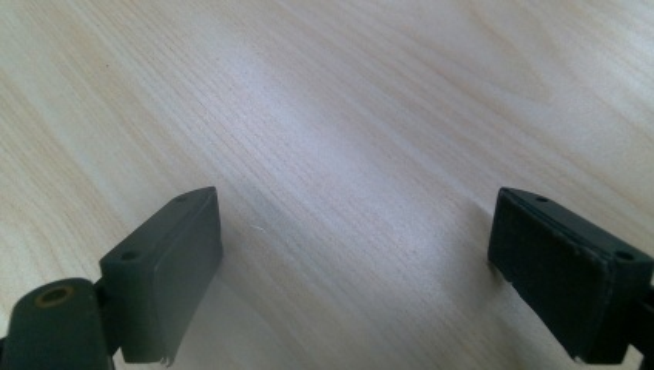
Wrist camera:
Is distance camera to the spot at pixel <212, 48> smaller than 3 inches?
nope

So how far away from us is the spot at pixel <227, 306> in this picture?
about 3.9 inches

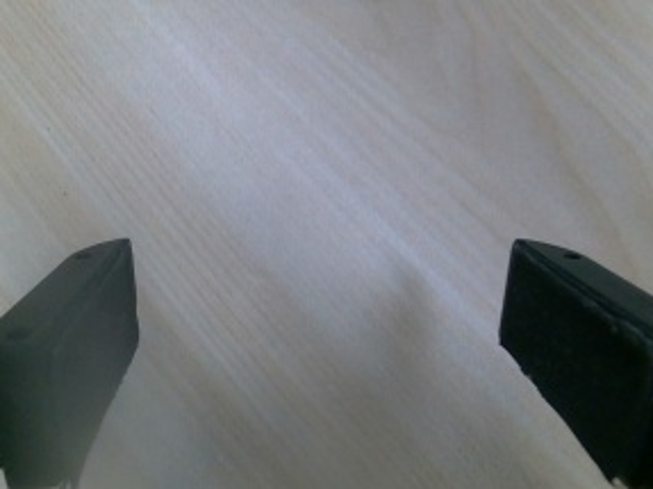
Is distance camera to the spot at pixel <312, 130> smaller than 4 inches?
nope

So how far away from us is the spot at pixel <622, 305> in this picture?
about 3.0 inches

